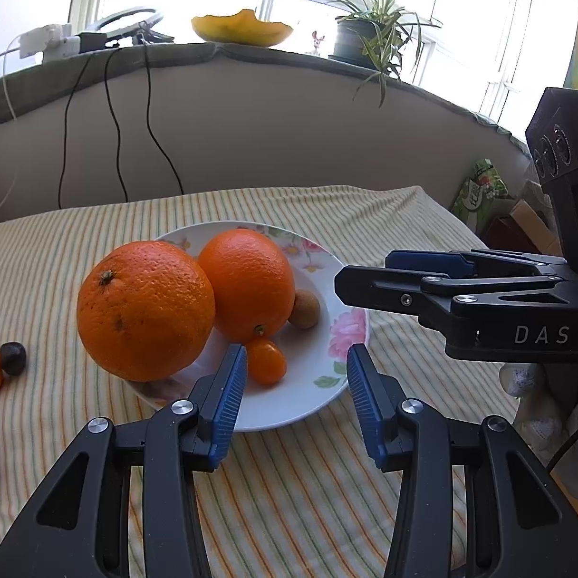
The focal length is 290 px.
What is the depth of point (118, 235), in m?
0.26
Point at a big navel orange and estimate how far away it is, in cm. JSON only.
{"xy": [145, 311], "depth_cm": 10.8}
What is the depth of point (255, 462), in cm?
13.9
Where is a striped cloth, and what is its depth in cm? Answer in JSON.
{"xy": [298, 499], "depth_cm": 12.5}
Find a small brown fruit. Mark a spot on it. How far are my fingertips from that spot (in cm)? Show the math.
Where the fingertips would meet: pixel (297, 352), depth ~ 13.1 cm
Small brown fruit: pixel (306, 308), depth ~ 19.8 cm
Ahead = object depth - fingertip depth = 19.8 - 13.1 = 6.7 cm
Right of the fingertips ~ 0.7 cm
Down from the fingertips ~ -1.2 cm
Straight-line distance = sqrt(ahead**2 + right**2 + down**2) = sqrt(6.7**2 + 0.7**2 + (-1.2)**2) = 6.8 cm
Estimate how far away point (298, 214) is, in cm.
34.1
